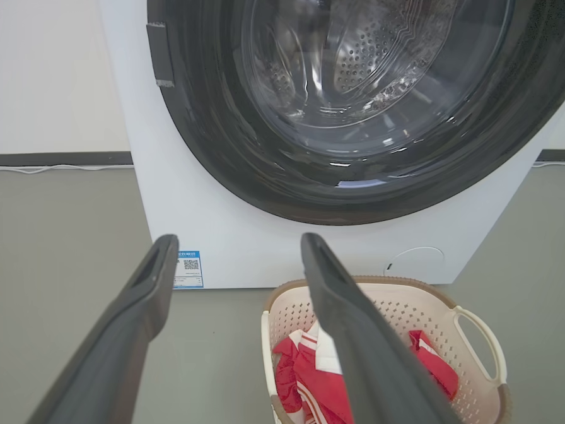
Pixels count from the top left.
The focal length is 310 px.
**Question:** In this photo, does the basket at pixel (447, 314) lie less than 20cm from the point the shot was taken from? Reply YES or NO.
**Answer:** NO

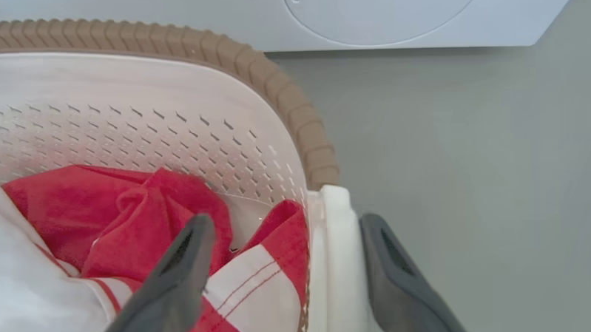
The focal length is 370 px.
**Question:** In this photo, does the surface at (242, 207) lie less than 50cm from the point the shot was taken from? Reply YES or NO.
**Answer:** YES

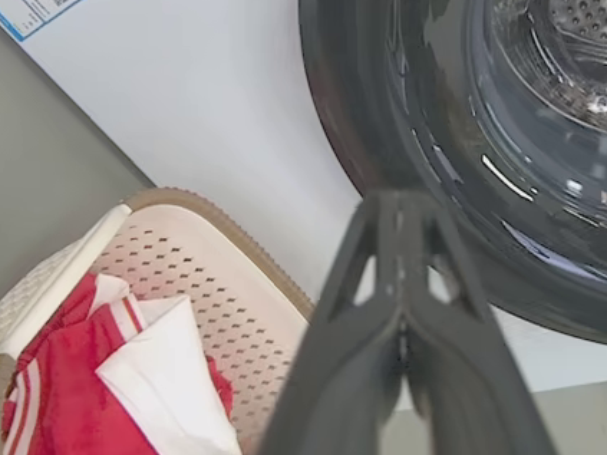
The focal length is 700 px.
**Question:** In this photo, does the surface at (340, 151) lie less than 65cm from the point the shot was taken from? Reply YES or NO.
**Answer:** YES

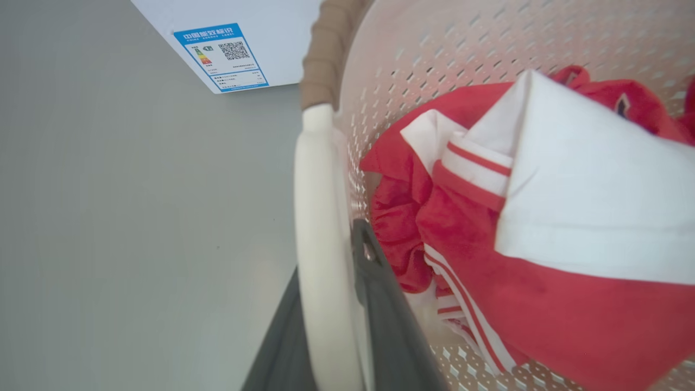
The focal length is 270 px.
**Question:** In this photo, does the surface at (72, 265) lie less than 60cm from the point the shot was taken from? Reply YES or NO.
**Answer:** YES

